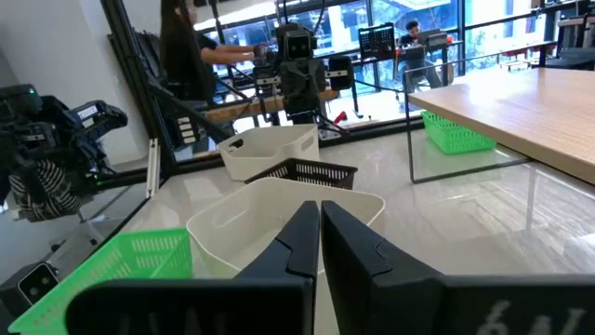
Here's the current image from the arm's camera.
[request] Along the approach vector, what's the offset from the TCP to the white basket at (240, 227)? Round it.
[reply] 27 centimeters
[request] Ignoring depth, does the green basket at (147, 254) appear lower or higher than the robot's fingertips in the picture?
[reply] lower
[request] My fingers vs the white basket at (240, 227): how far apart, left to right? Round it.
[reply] left 9 centimeters
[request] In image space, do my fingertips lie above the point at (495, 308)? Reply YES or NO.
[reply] YES
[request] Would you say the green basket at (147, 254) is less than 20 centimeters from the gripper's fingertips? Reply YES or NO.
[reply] NO
